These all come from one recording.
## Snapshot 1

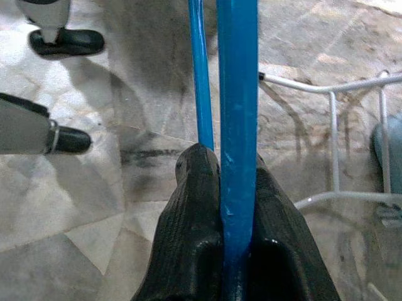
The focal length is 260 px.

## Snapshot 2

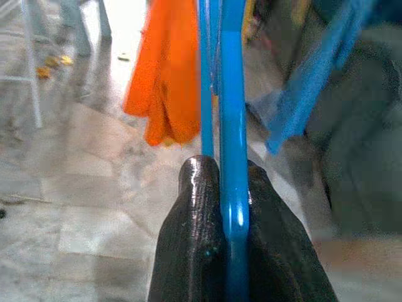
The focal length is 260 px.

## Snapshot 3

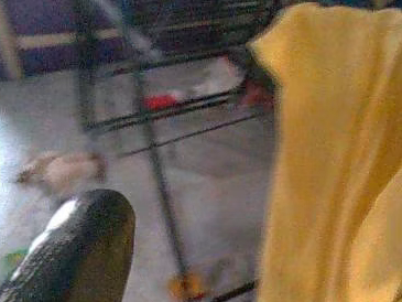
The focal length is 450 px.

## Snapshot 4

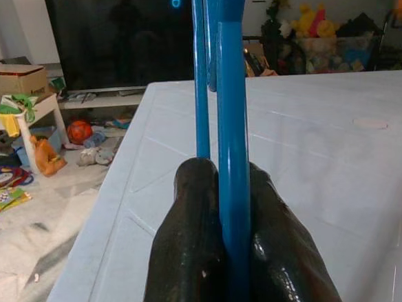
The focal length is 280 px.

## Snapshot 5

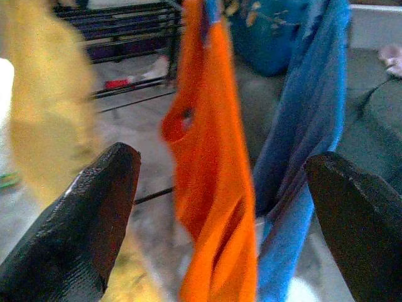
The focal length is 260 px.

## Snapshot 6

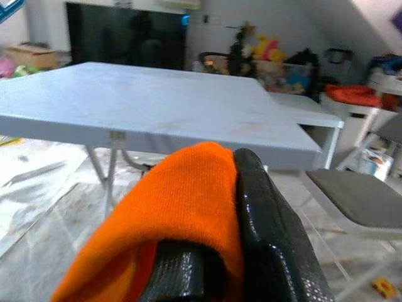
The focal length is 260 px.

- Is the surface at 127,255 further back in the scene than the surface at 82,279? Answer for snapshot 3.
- yes
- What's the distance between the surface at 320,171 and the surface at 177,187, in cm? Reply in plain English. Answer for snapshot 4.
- Roughly 26.3 cm.
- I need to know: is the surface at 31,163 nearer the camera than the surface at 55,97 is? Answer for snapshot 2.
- yes
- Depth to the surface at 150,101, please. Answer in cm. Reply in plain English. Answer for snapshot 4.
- Around 57.2 cm.
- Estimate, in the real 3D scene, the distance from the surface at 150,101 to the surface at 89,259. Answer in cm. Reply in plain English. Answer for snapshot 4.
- roughly 41.3 cm
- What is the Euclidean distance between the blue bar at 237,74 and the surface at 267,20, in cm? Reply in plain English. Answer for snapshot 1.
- About 93.1 cm apart.
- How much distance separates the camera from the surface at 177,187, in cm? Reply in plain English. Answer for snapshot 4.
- The surface at 177,187 sits about 7.8 cm away.
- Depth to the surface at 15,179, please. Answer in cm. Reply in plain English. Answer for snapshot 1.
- The camera is 65.9 cm from the surface at 15,179.
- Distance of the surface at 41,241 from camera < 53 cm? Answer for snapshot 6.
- no
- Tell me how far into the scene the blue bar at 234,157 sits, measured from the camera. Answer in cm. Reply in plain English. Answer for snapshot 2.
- About 6.5 cm from the camera.
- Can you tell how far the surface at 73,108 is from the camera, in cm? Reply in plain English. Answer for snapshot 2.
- Maybe 109.3 cm.
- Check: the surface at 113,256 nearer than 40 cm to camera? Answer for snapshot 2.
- no
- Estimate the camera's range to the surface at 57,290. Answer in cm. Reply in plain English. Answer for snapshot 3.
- 6.7 cm.
